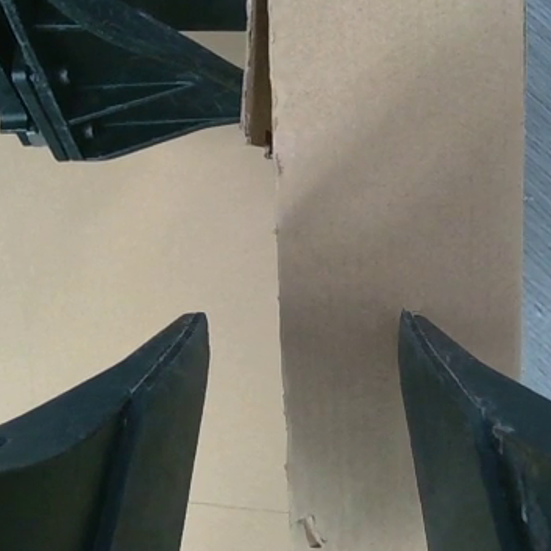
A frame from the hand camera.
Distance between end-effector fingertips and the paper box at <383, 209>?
The separation between the fingertips and the paper box measures 34 mm.
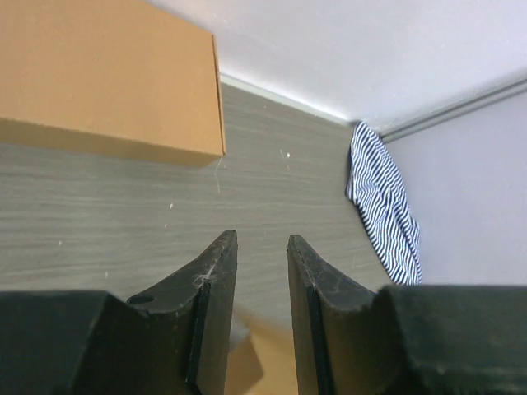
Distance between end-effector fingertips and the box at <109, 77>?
The separation between the fingertips and the box at <109, 77> measures 284 mm.
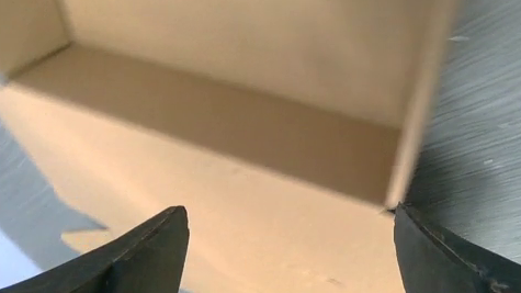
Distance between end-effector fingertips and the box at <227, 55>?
The separation between the fingertips and the box measures 145 mm.
